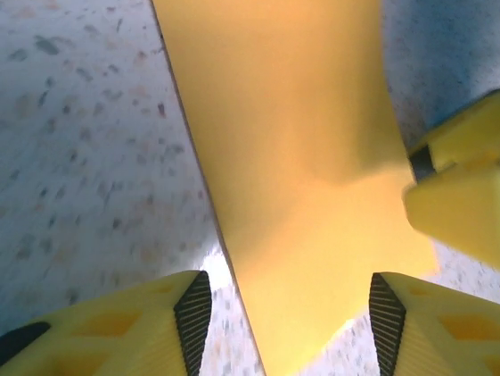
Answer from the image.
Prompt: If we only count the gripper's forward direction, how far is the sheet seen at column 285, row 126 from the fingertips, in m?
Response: 0.048 meters

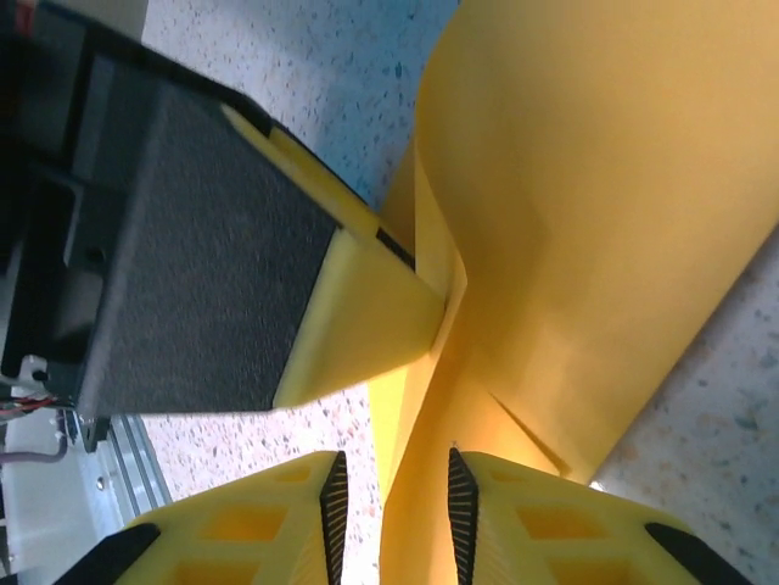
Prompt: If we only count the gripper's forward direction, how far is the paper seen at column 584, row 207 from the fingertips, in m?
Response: 0.035 meters

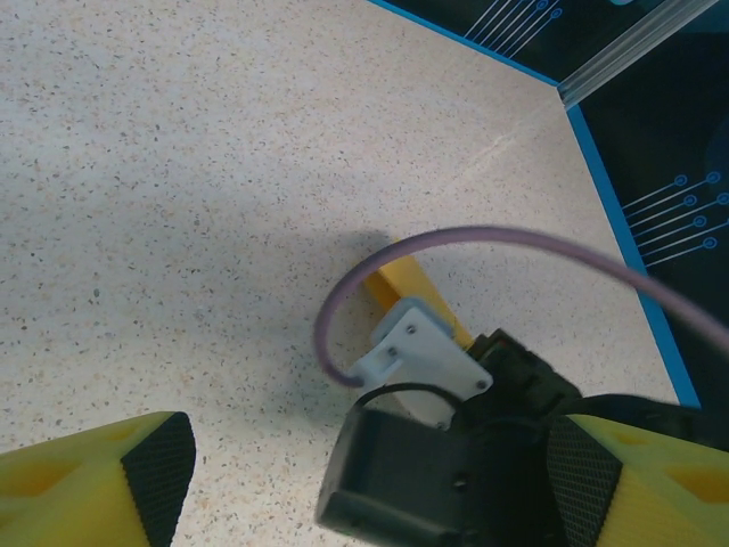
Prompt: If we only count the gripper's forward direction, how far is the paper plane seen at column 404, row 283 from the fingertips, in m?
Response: 0.256 meters

